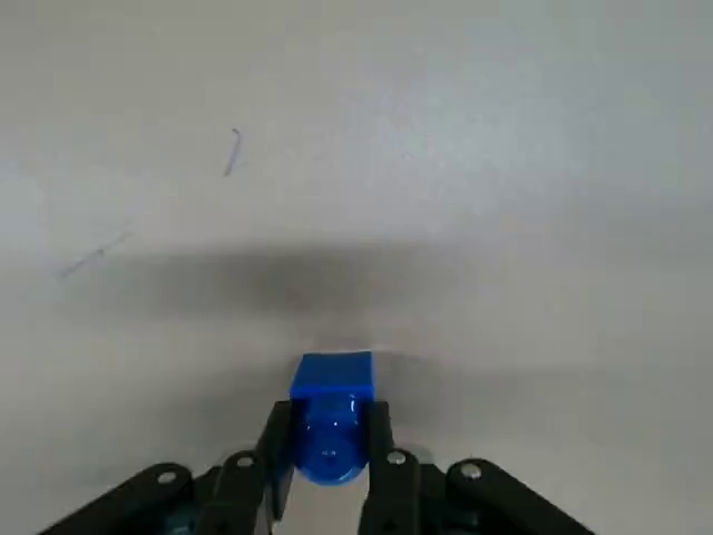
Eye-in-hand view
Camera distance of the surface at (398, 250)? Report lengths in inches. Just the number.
7.2
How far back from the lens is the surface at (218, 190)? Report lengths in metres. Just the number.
0.183
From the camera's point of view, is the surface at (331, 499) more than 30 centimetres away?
nope
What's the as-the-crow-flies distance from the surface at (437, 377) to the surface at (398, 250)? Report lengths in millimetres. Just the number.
59
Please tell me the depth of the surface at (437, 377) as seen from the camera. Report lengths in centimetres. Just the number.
19.0
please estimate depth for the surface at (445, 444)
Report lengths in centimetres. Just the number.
19.3
